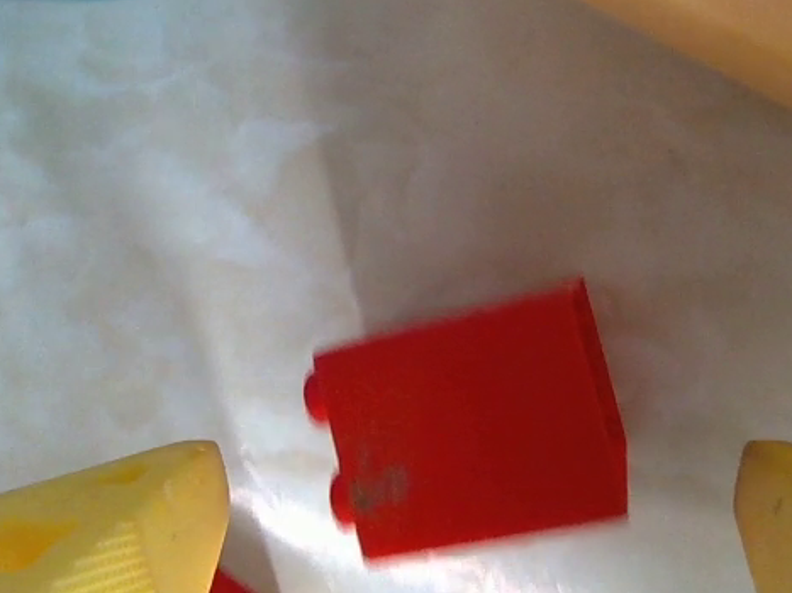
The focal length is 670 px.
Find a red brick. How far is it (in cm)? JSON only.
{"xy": [470, 421], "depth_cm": 9.1}
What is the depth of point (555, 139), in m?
0.12
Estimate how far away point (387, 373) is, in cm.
9.4
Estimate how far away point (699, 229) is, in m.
0.12
